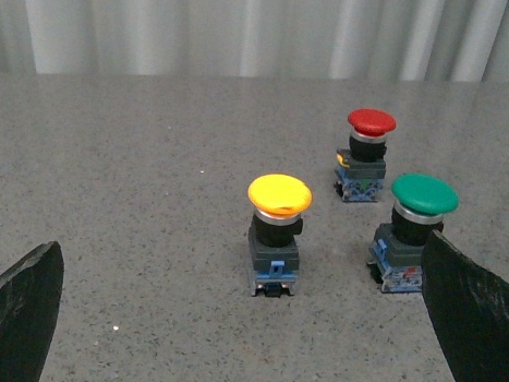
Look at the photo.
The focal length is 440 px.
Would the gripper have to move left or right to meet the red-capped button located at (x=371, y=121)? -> right
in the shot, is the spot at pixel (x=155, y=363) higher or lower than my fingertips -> lower
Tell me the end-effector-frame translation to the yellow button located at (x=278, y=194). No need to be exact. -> right by 2 inches, down by 3 inches, forward by 6 inches
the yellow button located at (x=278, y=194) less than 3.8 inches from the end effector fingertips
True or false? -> false
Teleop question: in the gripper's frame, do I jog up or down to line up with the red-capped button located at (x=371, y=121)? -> down
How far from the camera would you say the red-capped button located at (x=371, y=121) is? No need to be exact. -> about 14 inches
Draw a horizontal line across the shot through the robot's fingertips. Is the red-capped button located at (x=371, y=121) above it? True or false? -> true
